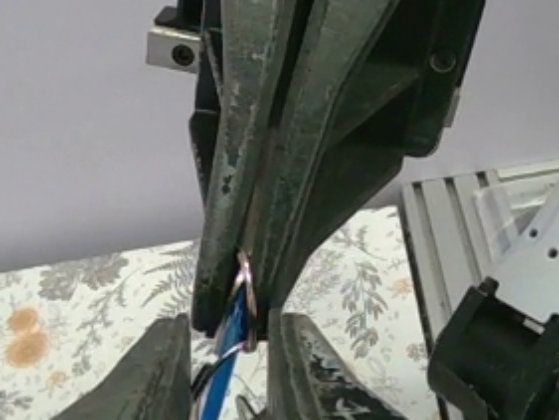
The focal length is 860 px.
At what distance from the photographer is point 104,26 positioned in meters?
0.706

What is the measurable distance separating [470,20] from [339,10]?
48 millimetres

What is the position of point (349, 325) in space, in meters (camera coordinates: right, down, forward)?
(0.056, 0.094, 0.700)

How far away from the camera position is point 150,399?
0.099m

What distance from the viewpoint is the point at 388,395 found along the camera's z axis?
2.104ft

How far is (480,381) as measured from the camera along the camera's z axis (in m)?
0.474

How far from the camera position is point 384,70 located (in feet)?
0.615

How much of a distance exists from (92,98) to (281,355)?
65.4 cm

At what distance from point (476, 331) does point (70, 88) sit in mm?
426

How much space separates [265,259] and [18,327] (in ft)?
2.224

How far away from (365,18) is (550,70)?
25.36 inches

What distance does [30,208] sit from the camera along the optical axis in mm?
819

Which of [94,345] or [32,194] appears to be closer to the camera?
[94,345]

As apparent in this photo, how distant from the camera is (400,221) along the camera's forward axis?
30.91 inches

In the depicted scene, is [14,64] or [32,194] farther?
[32,194]

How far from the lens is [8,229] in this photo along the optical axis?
2.738 ft

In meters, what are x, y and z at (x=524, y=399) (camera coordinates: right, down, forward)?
(0.129, 0.100, 0.455)

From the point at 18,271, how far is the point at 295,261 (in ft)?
2.396

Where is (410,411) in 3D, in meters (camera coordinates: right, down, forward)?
(0.095, 0.147, 0.625)

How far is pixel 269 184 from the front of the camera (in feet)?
0.504
